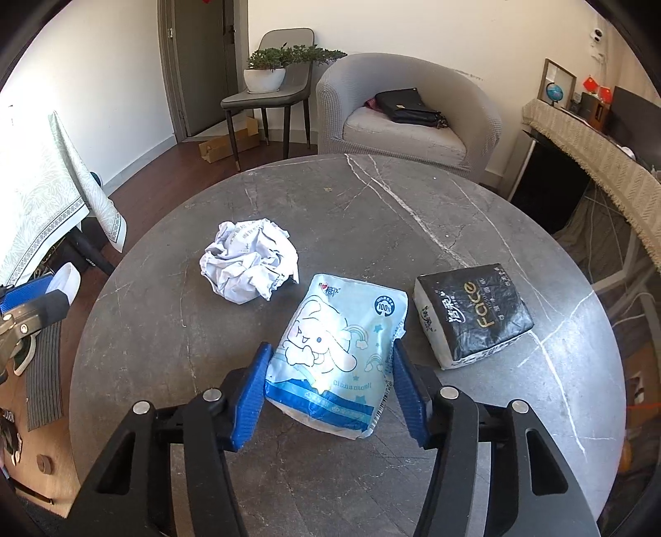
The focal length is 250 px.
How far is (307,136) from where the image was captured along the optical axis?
1428 millimetres

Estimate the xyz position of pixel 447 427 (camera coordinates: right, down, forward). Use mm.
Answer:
(36, 45, 62)

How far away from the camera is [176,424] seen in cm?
6.4

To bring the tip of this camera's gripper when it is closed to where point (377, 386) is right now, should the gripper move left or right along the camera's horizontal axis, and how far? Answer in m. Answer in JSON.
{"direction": "right", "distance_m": 0.020}

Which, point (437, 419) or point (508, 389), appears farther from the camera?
point (508, 389)

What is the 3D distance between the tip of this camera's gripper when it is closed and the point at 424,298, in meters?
0.058

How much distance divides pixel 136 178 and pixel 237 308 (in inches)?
80.22

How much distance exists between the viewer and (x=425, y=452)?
0.099m

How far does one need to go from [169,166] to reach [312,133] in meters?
1.056

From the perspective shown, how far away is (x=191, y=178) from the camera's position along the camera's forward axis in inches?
50.66

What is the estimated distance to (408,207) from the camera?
22.1cm

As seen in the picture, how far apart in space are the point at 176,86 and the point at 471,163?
226.8 centimetres

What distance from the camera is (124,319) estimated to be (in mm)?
138

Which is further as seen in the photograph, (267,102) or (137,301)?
(267,102)

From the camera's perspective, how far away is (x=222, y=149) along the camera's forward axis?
1.392 meters

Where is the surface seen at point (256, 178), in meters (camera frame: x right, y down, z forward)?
(-0.078, -0.107, 0.248)

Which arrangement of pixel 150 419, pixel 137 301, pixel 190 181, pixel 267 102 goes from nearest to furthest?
pixel 150 419
pixel 137 301
pixel 267 102
pixel 190 181

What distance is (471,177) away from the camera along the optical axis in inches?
32.82

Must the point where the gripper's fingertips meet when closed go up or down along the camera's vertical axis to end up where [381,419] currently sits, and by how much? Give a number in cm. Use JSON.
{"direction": "down", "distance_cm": 3.4}

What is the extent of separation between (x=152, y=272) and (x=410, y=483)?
220 mm

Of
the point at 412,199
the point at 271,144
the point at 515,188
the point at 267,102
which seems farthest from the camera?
the point at 271,144

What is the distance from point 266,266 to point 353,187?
0.146 meters

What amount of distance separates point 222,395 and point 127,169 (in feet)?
7.220

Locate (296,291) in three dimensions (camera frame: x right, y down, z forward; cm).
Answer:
(-2.1, 0.8, 15.9)

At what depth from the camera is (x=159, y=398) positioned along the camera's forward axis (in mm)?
109

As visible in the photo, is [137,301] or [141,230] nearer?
[137,301]

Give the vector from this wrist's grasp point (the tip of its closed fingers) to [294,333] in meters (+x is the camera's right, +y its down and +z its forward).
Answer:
(-0.018, -0.010, -0.010)
